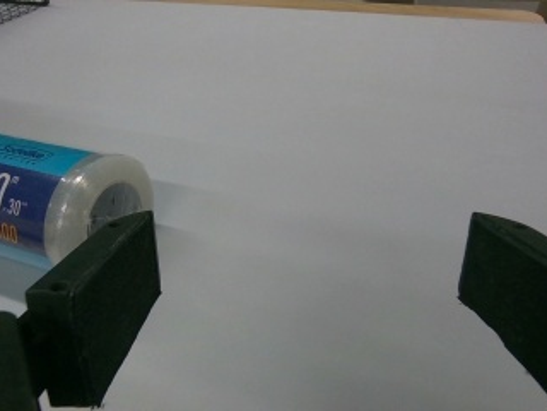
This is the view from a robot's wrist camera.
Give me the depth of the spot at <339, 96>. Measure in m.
0.278 meters
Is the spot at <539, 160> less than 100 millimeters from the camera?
No
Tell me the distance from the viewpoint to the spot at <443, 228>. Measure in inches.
7.2 inches
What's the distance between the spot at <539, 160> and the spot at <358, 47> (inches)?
7.4 inches
